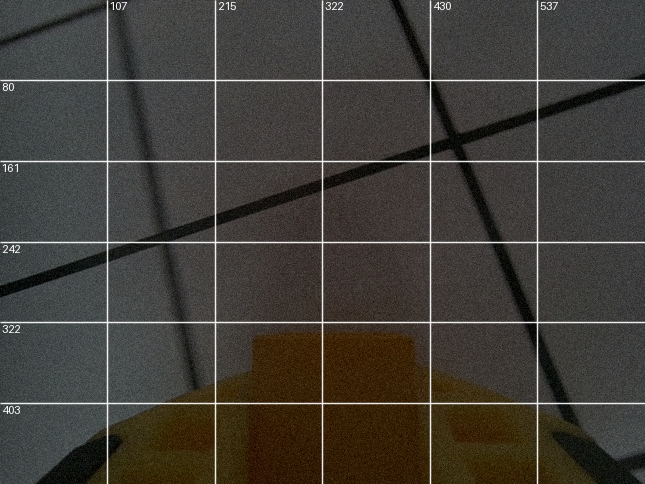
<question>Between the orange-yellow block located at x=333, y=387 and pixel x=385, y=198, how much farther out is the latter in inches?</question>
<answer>by 1.9 in</answer>
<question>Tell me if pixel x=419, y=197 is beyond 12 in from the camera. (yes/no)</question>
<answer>No</answer>
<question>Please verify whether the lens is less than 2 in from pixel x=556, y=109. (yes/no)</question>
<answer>No</answer>
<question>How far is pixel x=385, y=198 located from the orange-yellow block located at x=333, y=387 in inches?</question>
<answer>~2.7 in</answer>
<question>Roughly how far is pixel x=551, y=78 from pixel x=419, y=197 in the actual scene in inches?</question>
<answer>Approximately 2.3 in.</answer>
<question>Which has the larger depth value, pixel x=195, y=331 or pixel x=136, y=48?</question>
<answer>Farther: pixel x=136, y=48</answer>
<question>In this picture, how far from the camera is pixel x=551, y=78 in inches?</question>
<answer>5.0 in or so.</answer>
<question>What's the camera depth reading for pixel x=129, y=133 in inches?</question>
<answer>5.6 in.</answer>
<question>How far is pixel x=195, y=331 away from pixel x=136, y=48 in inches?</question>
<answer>That's roughly 4.3 in.</answer>
